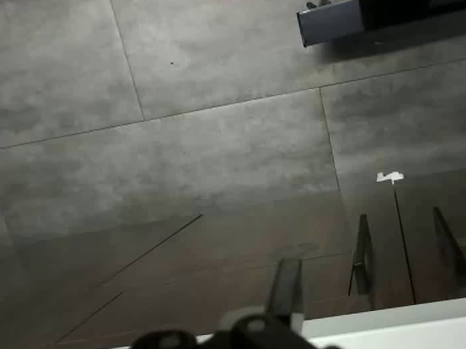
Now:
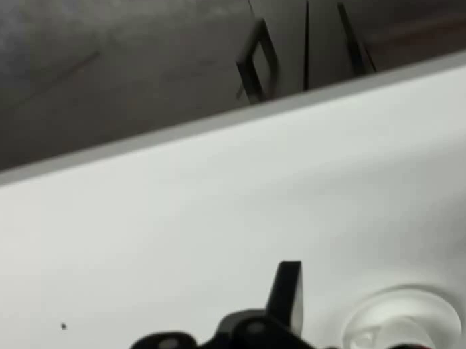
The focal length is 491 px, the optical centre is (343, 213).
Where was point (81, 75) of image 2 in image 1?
[189, 237]
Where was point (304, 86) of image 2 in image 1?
[411, 289]
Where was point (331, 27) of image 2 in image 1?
[423, 224]
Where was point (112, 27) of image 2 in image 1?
[216, 193]
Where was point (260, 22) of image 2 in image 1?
[363, 217]
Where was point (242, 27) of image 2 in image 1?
[334, 207]
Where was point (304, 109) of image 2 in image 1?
[420, 320]
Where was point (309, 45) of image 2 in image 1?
[405, 240]
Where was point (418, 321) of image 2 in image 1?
out of view
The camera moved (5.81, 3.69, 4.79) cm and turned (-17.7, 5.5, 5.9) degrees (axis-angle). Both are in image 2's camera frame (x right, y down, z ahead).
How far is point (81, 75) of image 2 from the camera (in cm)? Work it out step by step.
Match in image 1: (189, 237)
Lens distortion: small
Without the rotation = (189, 237) rotated by (17.7, -5.5, -5.9) degrees = (125, 100)
Shift in x = 125 - 81 = 44 px
Pixels from centre = 125 - 343 = -218 px
Depth = (focal length * move right - pixels from centre * move ahead) / shift = (491 * 5.81 - (-218) * 4.79) / 44 = (2852.71 - (-1044.22)) / 44 = 3896.93 / 44 = 88.6 cm
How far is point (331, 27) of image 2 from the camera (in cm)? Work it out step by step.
Match in image 1: (423, 224)
Lens distortion: small
Without the rotation = (423, 224) rotated by (17.7, -5.5, -5.9) degrees = (370, 63)
Shift in x = 370 - 331 = 39 px
Pixels from centre = 370 - 343 = 27 px
Depth = (focal length * move right - pixels from centre * move ahead) / shift = (491 * 5.81 - 27 * 4.79) / 39 = (2852.71 - 129.33) / 39 = 2723.38 / 39 = 69.8 cm
